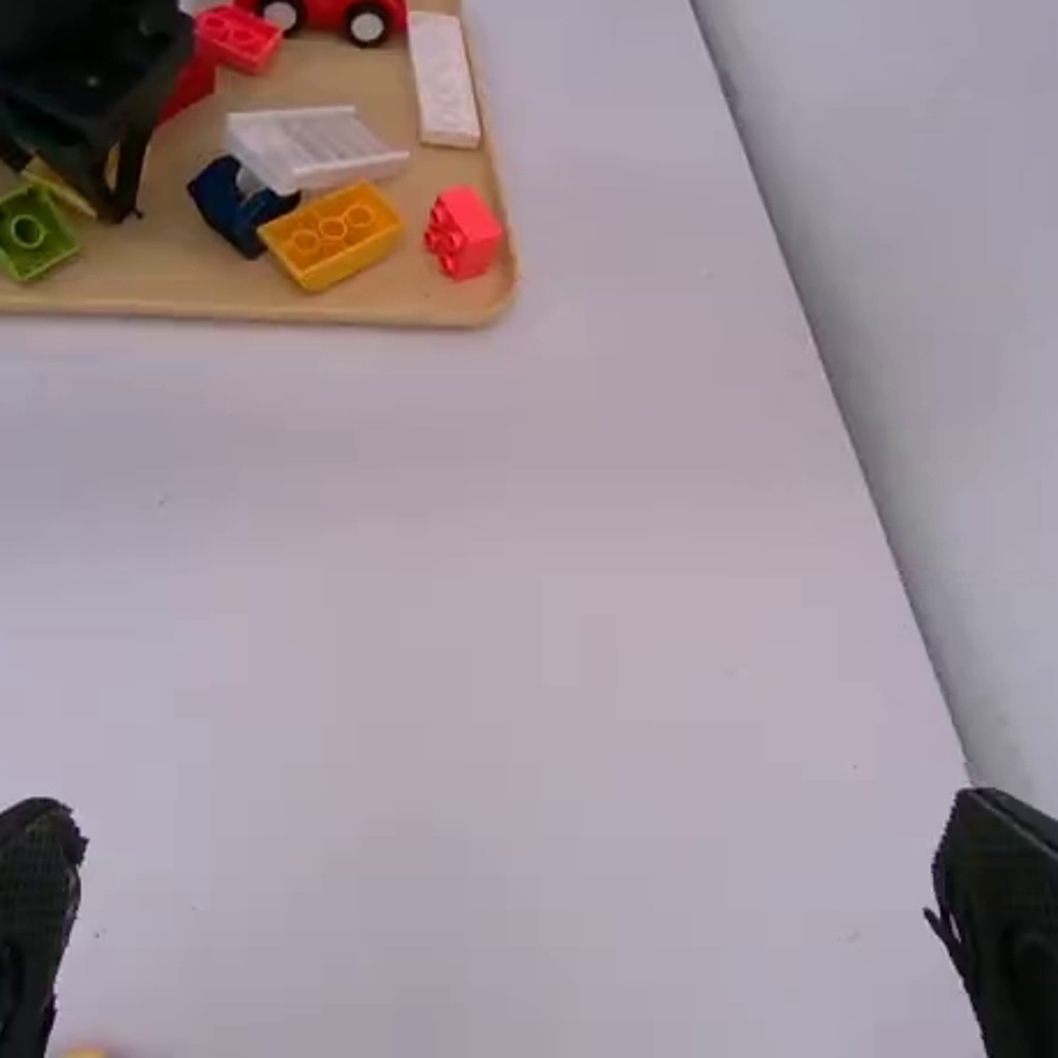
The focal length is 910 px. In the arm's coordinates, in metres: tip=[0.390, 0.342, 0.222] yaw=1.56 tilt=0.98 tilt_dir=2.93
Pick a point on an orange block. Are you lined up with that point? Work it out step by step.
Orange block: at (333, 236)
Going straight down, the gripper lands at: (308, 957)
Error right in the image ≈ -0.022 m (measured parallel to the ground, though from here the point appears right of the landing spot)
Error up in the image ≈ 0.303 m
Image right, in the arm's axes = (cos(yaw), sin(yaw)) = (cos(1.56), sin(1.56)) = (0.011, 1.000)
Image up, in the arm's axes = (-sin(yaw), cos(yaw)) = (-1.000, 0.011)
Move = error right × image right + error up × image up = -0.022 × (0.011, 1.000) + 0.303 × (-1.000, 0.011) = (-0.303, -0.019) m
Target = tip + move = (0.390, 0.342) + (-0.303, -0.019) = (0.087, 0.323) m
Length of the move = √((-0.303)² + (-0.019)²) = 0.304 m
Lined up (within 0.02 m)? 0.304 ≥ 0.02, so no
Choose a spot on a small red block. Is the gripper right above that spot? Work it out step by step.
Small red block: at (463, 232)
Going straight down, the gripper lands at: (308, 957)
Error right in the image ≈ 0.038 m
Error up in the image ≈ 0.314 m
Image right, in the arm's axes = (cos(yaw), sin(yaw)) = (cos(1.56), sin(1.56)) = (0.011, 1.000)
Image up, in the arm's axes = (-sin(yaw), cos(yaw)) = (-1.000, 0.011)
Move = error right × image right + error up × image up = 0.038 × (0.011, 1.000) + 0.314 × (-1.000, 0.011) = (-0.314, 0.041) m
Target = tip + move = (0.390, 0.342) + (-0.314, 0.041) = (0.076, 0.383) m
Length of the move = √((-0.314)² + 0.041²) = 0.317 m
Lined up (within 0.02 m)? 0.317 ≥ 0.02, so no
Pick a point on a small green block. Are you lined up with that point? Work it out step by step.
Small green block: at (24, 232)
Going straight down, the gripper lands at: (308, 957)
Error right in the image ≈ -0.152 m
Error up in the image ≈ 0.278 m
Image right, in the arm's axes = (cos(yaw), sin(yaw)) = (cos(1.56), sin(1.56)) = (0.011, 1.000)
Image up, in the arm's axes = (-sin(yaw), cos(yaw)) = (-1.000, 0.011)
Move = error right × image right + error up × image up = -0.152 × (0.011, 1.000) + 0.278 × (-1.000, 0.011) = (-0.280, -0.149) m
Target = tip + move = (0.390, 0.342) + (-0.280, -0.149) = (0.110, 0.193) m
Length of the move = √((-0.280)² + (-0.149)²) = 0.317 m
Lined up (within 0.02 m)? 0.317 ≥ 0.02, so no
